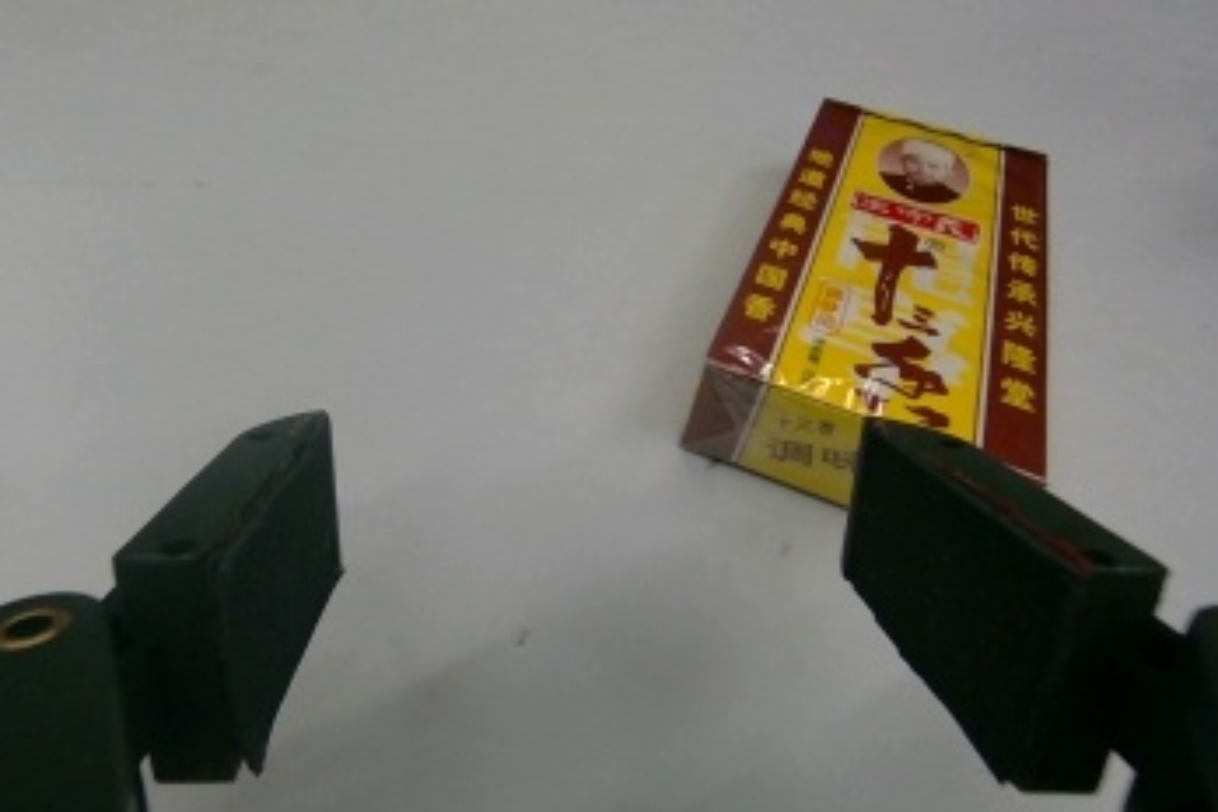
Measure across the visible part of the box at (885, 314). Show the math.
Physical size ~ 5.7 cm
Opposite edges: (743, 277), (1045, 356)
Size in the image = sqrt((1045 - 743)**2 + (356 - 277)**2) = 312 px
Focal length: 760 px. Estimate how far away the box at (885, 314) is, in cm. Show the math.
Distance from the camera = focal length * physical size / size in the image = 760 * 5.7 / 312 = 13.9 cm
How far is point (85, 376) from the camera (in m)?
0.156
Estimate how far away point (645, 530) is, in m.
0.139
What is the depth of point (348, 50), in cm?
26.3
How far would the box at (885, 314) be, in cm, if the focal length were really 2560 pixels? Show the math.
Distance from the camera = focal length * physical size / size in the image = 2560 * 5.7 / 312 = 46.8 cm
